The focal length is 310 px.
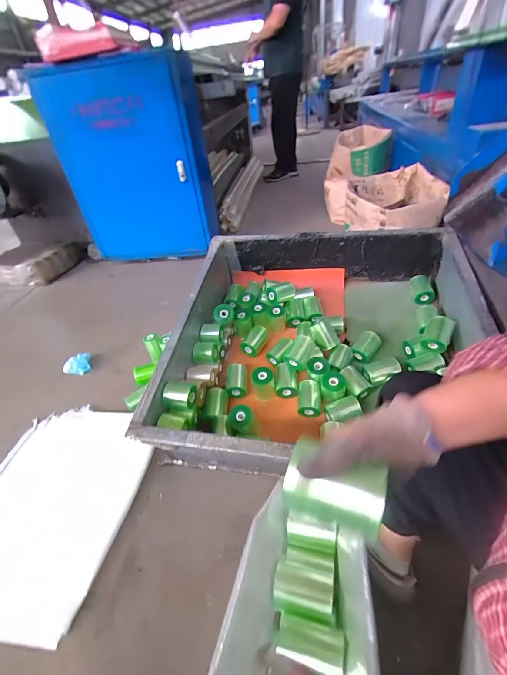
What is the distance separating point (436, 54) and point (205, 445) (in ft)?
8.141

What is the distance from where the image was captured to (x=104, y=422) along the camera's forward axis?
2.985 ft

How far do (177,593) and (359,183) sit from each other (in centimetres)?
136.6

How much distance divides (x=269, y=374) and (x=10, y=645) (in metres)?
0.729

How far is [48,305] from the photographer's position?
4.342ft

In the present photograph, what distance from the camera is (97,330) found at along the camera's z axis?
1280 mm

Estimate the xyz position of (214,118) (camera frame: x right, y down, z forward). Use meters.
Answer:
(-0.258, -1.439, 2.055)

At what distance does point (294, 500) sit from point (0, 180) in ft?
6.486

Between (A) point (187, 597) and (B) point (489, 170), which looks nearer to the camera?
(A) point (187, 597)

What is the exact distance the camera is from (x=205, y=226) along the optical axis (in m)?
1.607

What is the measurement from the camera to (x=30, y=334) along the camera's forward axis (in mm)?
1256

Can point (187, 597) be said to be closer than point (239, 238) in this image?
Yes

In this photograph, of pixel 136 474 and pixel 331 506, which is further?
pixel 136 474

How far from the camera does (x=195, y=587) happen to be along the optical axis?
60.5cm

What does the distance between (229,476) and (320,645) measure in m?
0.385

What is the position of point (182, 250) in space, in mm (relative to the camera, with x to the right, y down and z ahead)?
(-378, -462, 1667)

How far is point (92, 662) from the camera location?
53.7 cm

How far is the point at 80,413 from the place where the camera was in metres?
0.954

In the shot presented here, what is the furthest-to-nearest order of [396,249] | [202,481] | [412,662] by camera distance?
[396,249], [202,481], [412,662]

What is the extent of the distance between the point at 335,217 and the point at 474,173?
3.935ft

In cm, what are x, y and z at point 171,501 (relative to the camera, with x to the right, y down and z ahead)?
(-18.7, 37.5, 71.4)

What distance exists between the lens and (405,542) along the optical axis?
1.656 ft

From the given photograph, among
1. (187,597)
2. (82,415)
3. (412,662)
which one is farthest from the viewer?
(82,415)
